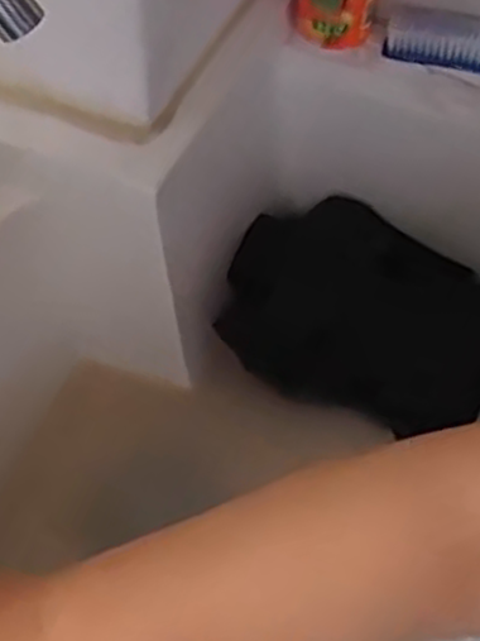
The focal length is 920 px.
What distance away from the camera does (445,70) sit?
2.369 feet

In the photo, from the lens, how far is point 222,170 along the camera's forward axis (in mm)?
799

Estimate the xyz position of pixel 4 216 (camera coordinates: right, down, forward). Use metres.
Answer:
(-0.166, -0.074, 0.659)

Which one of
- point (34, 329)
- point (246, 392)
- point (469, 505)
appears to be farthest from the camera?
point (246, 392)

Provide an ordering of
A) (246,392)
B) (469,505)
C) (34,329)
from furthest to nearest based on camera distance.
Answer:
(246,392) > (34,329) > (469,505)

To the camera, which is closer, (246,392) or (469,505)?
(469,505)

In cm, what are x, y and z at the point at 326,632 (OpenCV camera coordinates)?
(3.7, 13.0, 39.9)

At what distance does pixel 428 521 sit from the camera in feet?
1.239

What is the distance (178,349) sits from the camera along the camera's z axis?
74.6 cm

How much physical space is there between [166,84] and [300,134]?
5.15 inches

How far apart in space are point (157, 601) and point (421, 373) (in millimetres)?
401

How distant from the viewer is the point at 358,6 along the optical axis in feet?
2.326

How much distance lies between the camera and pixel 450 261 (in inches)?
31.88

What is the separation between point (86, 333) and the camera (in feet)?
2.374

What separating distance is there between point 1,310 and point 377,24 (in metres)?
0.379

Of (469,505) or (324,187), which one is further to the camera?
(324,187)

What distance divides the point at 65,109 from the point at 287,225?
216mm

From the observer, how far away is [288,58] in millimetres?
761

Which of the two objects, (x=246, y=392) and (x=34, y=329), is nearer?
(x=34, y=329)

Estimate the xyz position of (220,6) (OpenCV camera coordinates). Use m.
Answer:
(-0.017, -0.265, 0.761)

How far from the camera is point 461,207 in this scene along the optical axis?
76.4 cm

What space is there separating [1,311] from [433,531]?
0.407 m

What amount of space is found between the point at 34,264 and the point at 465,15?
1.283 ft
